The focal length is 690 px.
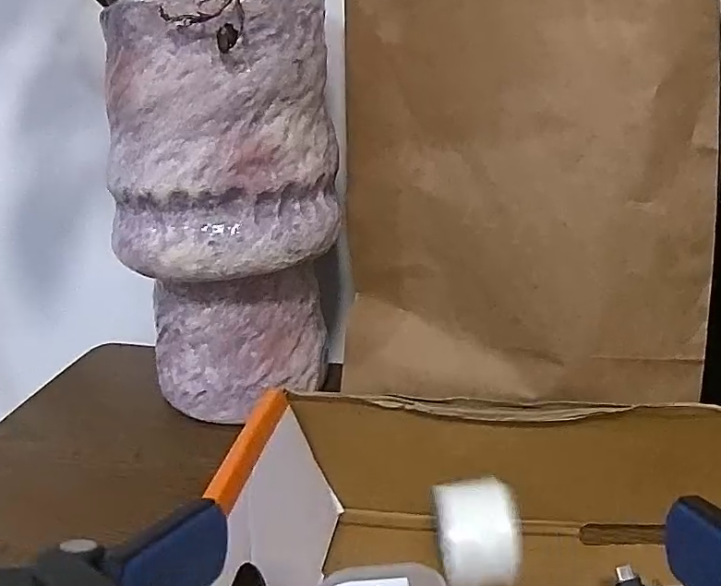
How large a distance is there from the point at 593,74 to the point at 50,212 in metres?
0.43

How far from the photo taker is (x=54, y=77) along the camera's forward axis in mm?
485

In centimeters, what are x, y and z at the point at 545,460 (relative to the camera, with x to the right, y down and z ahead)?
(7.8, 7.2, 28.1)

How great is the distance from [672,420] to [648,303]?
0.294ft

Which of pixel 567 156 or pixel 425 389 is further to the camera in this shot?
pixel 425 389

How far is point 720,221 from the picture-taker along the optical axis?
342mm

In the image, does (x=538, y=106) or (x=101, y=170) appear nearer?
(x=538, y=106)

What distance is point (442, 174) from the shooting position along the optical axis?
362 mm

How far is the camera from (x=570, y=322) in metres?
0.35

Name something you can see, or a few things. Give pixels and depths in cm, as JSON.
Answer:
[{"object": "white tape roll", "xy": [478, 533], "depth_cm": 24.7}, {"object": "brown paper bag", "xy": [526, 161], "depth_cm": 34.0}, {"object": "open cardboard box", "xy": [258, 456], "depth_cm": 25.1}]

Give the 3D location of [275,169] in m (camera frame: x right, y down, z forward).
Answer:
(-0.043, -0.062, 0.341)

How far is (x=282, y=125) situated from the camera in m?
0.34

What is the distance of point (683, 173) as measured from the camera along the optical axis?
1.046 feet

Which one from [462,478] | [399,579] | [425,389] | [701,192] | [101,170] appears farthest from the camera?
[101,170]

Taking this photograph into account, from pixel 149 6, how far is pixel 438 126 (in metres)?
0.16

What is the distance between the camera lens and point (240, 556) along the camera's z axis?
0.718 ft

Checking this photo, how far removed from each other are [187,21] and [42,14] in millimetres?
258

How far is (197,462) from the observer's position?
1.190ft
